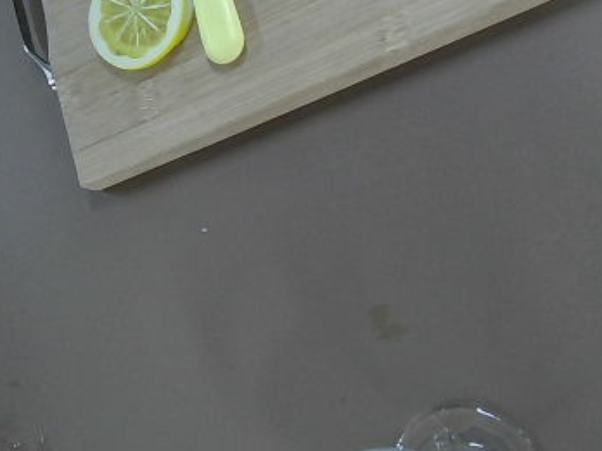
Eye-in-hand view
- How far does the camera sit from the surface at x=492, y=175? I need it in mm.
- About 370 mm
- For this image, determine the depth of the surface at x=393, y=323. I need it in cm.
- About 38.2 cm
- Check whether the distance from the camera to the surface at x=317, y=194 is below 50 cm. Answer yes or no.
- Yes
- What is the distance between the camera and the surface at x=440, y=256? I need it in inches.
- About 14.8 in
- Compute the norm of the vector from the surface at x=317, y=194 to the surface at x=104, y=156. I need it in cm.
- About 11.8 cm
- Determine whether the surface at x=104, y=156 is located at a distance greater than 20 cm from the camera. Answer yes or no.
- Yes
